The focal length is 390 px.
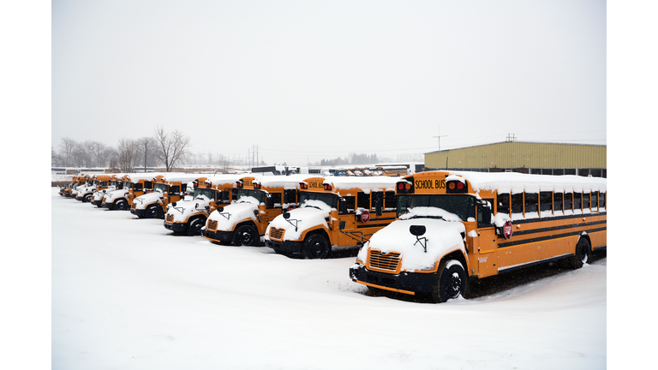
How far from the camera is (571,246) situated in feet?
31.9

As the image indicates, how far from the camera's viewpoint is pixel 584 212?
10312mm

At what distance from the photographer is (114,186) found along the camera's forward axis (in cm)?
2761

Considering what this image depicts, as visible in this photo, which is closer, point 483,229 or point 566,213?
point 483,229

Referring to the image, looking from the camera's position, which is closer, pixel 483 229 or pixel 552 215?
pixel 483 229

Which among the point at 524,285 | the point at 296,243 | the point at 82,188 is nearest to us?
the point at 524,285

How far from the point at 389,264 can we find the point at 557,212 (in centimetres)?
520

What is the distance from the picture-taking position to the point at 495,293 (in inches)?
311

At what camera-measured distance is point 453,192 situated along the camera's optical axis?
7258 mm

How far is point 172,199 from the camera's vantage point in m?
19.4

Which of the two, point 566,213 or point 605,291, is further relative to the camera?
point 566,213

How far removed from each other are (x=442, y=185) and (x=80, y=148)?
92.8ft

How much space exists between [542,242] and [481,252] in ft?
8.39

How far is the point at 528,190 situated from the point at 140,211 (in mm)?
17545

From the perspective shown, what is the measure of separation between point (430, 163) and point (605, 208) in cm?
2764

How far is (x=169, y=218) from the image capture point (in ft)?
48.6

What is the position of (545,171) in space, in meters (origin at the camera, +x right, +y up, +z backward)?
(13.77, 0.85, -24.73)

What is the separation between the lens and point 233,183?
48.7 ft

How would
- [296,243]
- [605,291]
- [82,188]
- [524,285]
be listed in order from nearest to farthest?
1. [605,291]
2. [524,285]
3. [296,243]
4. [82,188]

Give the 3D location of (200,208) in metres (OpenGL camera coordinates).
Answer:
(-5.01, -0.92, -15.20)

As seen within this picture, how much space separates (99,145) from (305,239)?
2932 centimetres

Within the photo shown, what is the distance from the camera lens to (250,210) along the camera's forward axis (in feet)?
42.3

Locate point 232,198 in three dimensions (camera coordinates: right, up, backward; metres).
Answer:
(-3.68, -0.51, -14.82)
